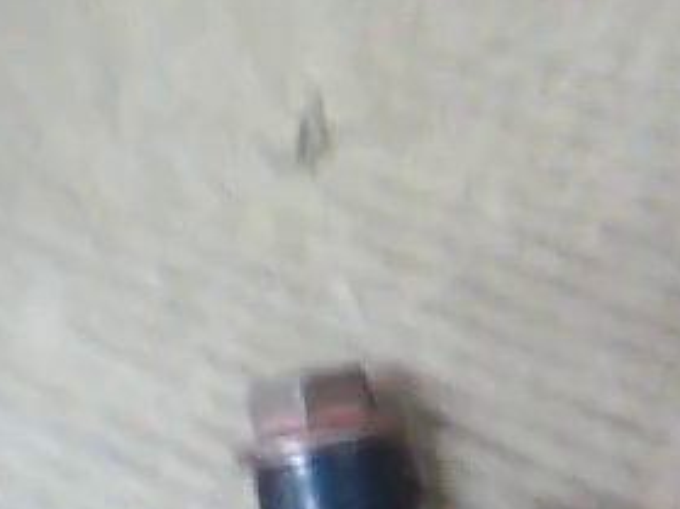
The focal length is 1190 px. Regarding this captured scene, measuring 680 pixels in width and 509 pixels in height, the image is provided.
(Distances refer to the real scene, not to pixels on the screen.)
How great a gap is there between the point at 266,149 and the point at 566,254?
0.138ft

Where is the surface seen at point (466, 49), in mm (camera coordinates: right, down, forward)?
(16, -26, 155)

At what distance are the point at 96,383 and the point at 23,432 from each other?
13mm

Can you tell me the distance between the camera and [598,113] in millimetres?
149

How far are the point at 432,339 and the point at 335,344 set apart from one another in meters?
0.013

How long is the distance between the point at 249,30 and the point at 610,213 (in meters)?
0.055

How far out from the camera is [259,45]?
163 millimetres

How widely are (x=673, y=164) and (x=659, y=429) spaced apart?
0.104 ft

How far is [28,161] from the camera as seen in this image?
169mm

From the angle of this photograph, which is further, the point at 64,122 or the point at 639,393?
the point at 64,122

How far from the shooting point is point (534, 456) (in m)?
0.144

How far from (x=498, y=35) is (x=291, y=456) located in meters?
0.060

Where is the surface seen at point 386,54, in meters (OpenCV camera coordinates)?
(0.006, -0.026, 0.158)

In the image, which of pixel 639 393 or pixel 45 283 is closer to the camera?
pixel 639 393

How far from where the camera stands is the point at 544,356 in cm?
14.6

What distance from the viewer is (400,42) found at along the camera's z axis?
0.158 m

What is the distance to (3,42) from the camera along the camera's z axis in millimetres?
174

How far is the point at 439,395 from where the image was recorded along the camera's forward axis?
0.487 ft

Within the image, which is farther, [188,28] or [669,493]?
[188,28]

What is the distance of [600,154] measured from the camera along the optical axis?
0.148 m

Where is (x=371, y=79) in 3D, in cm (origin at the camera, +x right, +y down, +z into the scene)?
(0.4, -2.3, 15.8)
